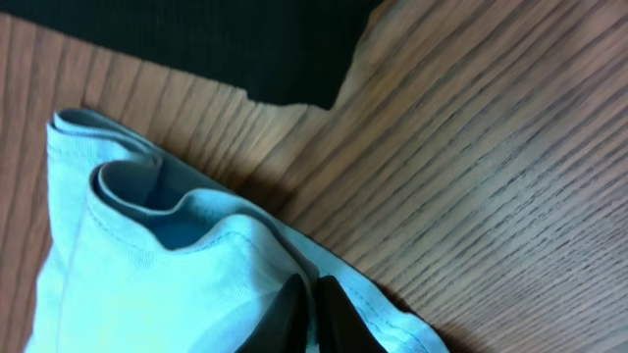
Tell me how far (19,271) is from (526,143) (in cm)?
26.4

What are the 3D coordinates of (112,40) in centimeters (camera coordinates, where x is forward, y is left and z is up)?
(11.8, 7.4, 5.0)

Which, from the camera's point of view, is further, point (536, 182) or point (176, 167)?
point (176, 167)

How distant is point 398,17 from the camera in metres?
0.100

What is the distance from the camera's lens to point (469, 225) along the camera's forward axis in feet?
0.404

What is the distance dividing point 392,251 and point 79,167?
5.32 inches

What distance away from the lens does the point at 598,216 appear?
0.371 ft

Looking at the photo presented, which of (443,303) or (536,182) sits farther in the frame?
(443,303)

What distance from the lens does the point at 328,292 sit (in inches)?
3.08

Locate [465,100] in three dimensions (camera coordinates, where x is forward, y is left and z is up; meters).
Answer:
(0.106, -0.052, 0.025)

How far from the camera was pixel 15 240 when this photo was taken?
0.572ft

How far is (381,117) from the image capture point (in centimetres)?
11.3

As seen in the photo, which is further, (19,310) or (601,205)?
(19,310)

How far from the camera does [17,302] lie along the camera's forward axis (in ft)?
0.644

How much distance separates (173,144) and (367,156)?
0.263 feet

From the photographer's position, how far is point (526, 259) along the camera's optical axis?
12.5cm
